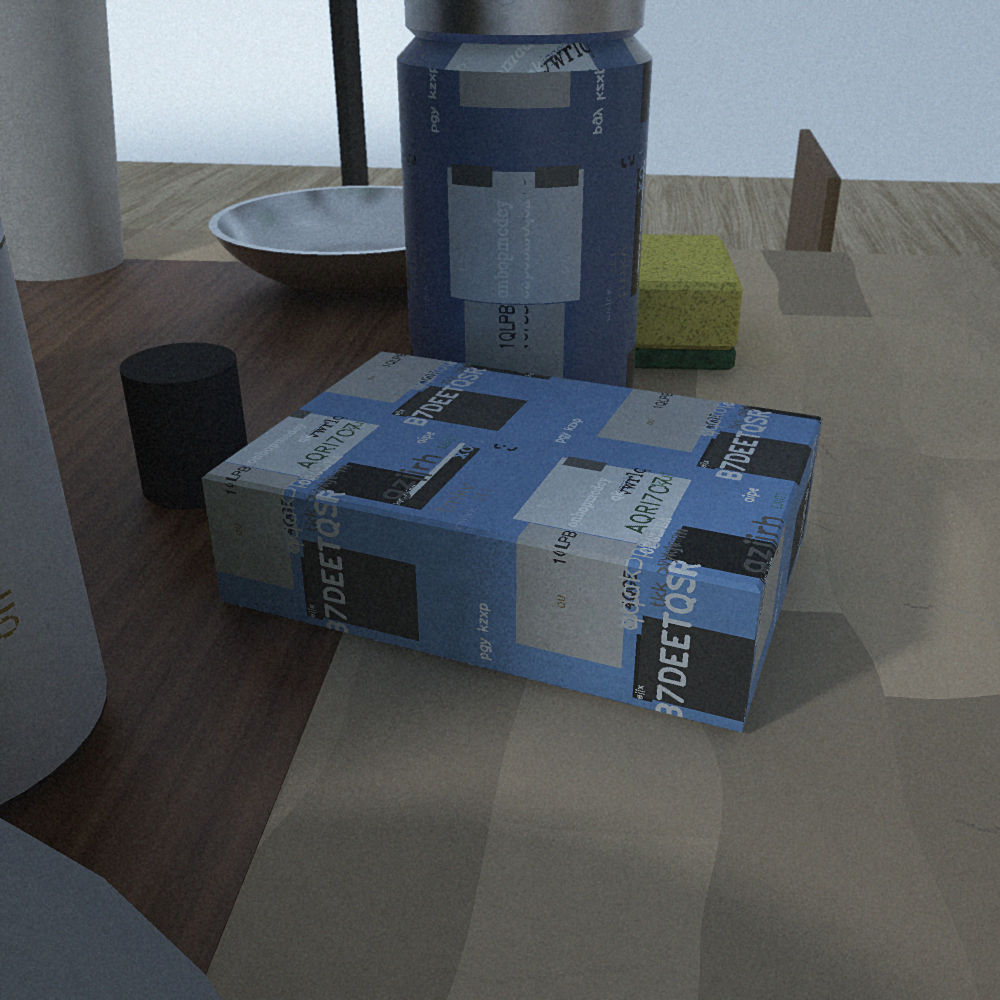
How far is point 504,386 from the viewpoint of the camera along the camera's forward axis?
0.233 m

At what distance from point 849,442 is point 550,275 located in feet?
0.304

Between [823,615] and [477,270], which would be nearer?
[823,615]

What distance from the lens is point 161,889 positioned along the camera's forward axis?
0.148 m

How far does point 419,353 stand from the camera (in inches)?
10.59

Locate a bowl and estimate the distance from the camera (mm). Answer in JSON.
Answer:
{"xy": [321, 231], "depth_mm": 432}

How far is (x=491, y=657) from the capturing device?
0.189m

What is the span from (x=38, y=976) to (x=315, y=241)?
37.1 centimetres

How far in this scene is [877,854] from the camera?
0.503ft

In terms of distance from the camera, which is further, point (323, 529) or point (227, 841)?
point (323, 529)

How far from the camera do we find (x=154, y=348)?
248 mm

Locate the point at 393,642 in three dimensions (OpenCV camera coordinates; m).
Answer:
(-0.020, 0.026, 0.196)

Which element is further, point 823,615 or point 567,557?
point 823,615

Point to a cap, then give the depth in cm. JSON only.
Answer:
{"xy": [182, 417], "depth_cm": 23.3}

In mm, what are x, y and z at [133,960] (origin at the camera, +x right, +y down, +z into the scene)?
(-28, 35, 80)

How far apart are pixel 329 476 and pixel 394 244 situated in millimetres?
253

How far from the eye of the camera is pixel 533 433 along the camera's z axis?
0.693 feet

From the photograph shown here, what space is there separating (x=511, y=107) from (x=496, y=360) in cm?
5.8

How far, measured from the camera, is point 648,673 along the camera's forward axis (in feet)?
0.580
